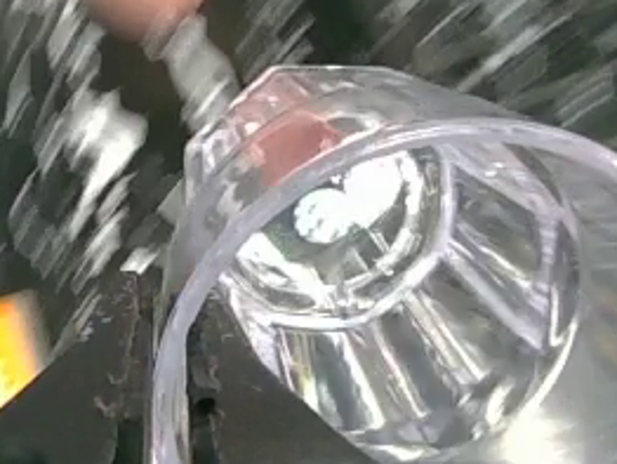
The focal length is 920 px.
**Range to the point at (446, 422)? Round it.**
Around 17cm

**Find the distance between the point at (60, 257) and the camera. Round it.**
Around 41cm

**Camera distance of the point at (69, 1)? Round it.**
Around 42cm

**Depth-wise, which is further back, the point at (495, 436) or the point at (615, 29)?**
The point at (615, 29)

